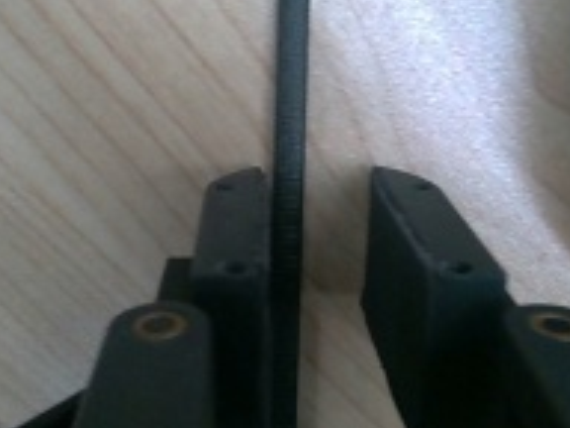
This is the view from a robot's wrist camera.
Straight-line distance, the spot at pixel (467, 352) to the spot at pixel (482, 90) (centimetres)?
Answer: About 5 cm
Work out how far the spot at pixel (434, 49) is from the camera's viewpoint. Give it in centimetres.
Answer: About 11 cm
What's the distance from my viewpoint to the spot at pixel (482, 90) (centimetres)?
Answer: About 11 cm
